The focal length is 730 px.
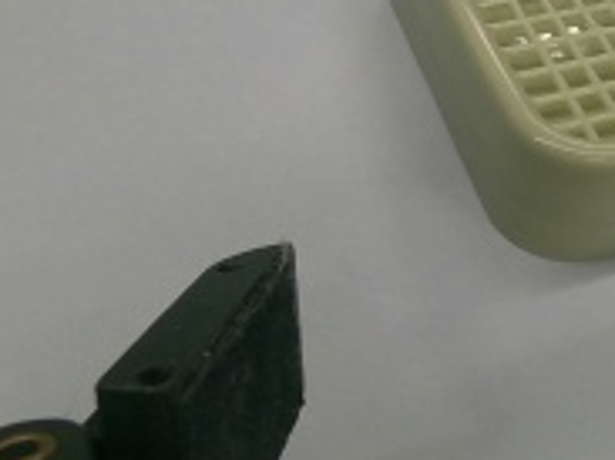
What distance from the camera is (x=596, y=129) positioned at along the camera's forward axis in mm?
167

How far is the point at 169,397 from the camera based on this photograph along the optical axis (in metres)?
0.069

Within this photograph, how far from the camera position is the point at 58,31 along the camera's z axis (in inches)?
8.99

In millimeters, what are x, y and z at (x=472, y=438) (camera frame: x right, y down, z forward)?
(33, 42, 141)

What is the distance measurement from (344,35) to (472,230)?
7.8 centimetres

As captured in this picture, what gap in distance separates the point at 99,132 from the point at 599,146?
0.127m

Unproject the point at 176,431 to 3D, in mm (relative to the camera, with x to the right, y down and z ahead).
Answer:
(-11, 18, 69)

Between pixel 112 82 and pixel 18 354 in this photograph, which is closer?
pixel 18 354

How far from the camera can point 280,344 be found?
0.309 ft

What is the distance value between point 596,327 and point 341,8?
12.6 centimetres

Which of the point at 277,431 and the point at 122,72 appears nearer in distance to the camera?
the point at 277,431

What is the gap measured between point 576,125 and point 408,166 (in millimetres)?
43

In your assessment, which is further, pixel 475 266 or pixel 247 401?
pixel 475 266

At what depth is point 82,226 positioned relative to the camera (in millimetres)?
184

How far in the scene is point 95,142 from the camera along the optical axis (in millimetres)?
200

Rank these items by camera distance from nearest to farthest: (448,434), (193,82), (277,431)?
(277,431), (448,434), (193,82)

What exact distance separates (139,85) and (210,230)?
2.17 inches

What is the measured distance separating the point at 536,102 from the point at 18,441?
136 millimetres

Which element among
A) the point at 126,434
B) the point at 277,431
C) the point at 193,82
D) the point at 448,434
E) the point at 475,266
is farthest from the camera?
the point at 193,82

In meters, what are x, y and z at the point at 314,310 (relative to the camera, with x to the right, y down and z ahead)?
(0.002, 0.018, 0.163)

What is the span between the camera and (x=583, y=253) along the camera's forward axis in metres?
0.159

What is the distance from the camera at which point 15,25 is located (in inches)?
9.13

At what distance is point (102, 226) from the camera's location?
0.603 ft
